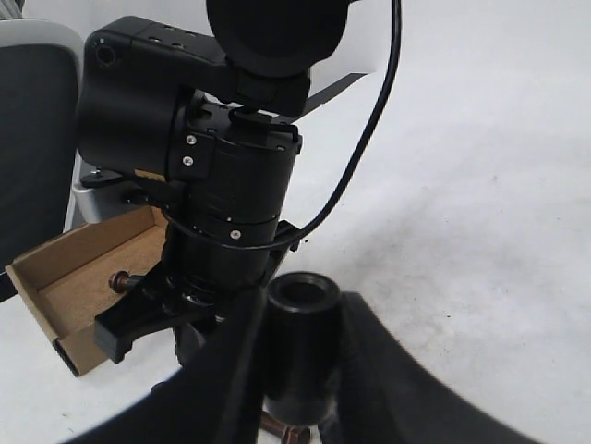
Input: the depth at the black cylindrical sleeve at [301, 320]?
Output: 0.101 meters
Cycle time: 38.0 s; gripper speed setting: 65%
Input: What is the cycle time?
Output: 38.0 s
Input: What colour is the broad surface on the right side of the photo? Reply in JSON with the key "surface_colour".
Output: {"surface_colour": "white"}
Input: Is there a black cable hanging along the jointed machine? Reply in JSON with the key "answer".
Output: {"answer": "yes"}
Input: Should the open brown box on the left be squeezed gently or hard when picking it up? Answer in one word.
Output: Gently
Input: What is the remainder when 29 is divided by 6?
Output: The remainder is 5.
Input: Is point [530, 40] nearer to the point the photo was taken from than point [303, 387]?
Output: no
